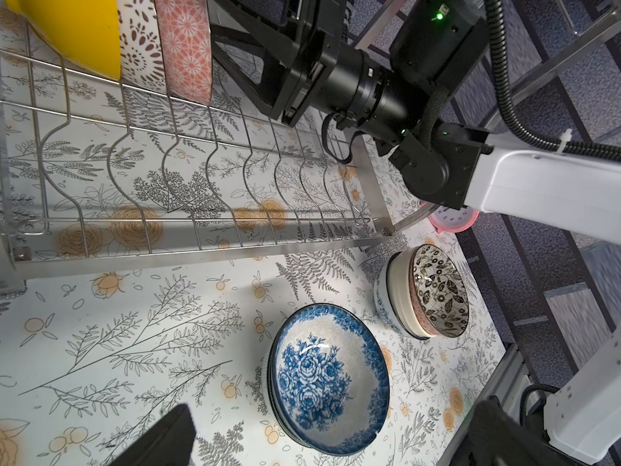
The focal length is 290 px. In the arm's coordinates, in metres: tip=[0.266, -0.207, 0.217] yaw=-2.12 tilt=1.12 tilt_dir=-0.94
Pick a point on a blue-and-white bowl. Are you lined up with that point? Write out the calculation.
Blue-and-white bowl: at (328, 379)
Where the gripper would land, going straight down: (178, 423)
Offset right in the image ≈ 0.127 m
Offset up in the image ≈ 0.038 m
Image right, in the arm's axes = (cos(yaw), sin(yaw)) = (cos(-2.12), sin(-2.12)) = (-0.522, -0.853)
Image up, in the arm's axes = (-sin(yaw), cos(yaw)) = (0.853, -0.522)
Move = offset right * image right + offset up * image up = 0.127 * (-0.522, -0.853) + 0.038 * (0.853, -0.522) = (-0.034, -0.128) m
Goal = tip + move = (0.266, -0.207) + (-0.034, -0.128) = (0.232, -0.335) m
Length of the move = sqrt((-0.034)^2 + (-0.128)^2) = 0.132 m
Lined up (within 0.02 m)? 0.132 >= 0.02, so no
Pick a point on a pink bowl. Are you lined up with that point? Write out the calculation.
Pink bowl: at (187, 48)
Where the gripper would land, going straight down: (178, 423)
Offset right in the image ≈ -0.080 m (measured in the arm's xy plane; from this camera angle, the point appears right of the landing spot)
Offset up in the image ≈ 0.245 m
Image right, in the arm's axes = (cos(yaw), sin(yaw)) = (cos(-2.12), sin(-2.12)) = (-0.522, -0.853)
Image up, in the arm's axes = (-sin(yaw), cos(yaw)) = (0.853, -0.522)
Move = offset right * image right + offset up * image up = -0.080 * (-0.522, -0.853) + 0.245 * (0.853, -0.522) = (0.251, -0.060) m
Goal = tip + move = (0.266, -0.207) + (0.251, -0.060) = (0.517, -0.267) m
Length of the move = sqrt(0.251^2 + (-0.060)^2) = 0.258 m
Lined up (within 0.02 m)? 0.258 >= 0.02, so no
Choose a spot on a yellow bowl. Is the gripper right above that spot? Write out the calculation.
Yellow bowl: at (73, 31)
Where the gripper would land, going straight down: (178, 423)
Offset right in the image ≈ -0.143 m
Offset up in the image ≈ 0.218 m
Image right, in the arm's axes = (cos(yaw), sin(yaw)) = (cos(-2.12), sin(-2.12)) = (-0.522, -0.853)
Image up, in the arm's axes = (-sin(yaw), cos(yaw)) = (0.853, -0.522)
Move = offset right * image right + offset up * image up = -0.143 * (-0.522, -0.853) + 0.218 * (0.853, -0.522) = (0.261, 0.008) m
Goal = tip + move = (0.266, -0.207) + (0.261, 0.008) = (0.527, -0.199) m
Length of the move = sqrt(0.261^2 + 0.008^2) = 0.261 m
Lined up (within 0.02 m)? 0.261 >= 0.02, so no
